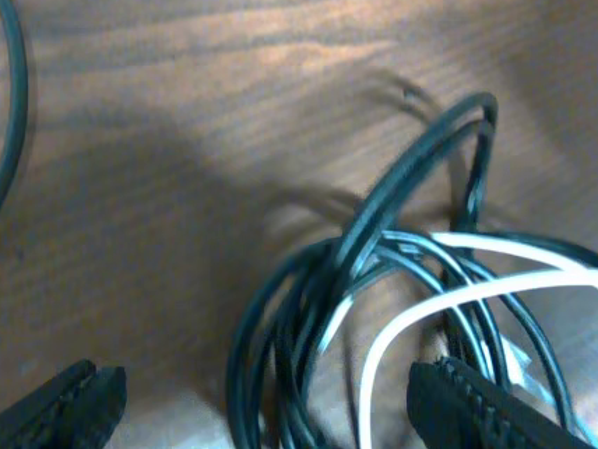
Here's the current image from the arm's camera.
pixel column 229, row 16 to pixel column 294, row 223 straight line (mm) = 78
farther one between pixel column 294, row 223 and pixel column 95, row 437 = pixel column 294, row 223
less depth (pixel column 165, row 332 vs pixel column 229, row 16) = pixel column 165, row 332
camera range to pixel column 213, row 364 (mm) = 133
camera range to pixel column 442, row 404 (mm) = 89
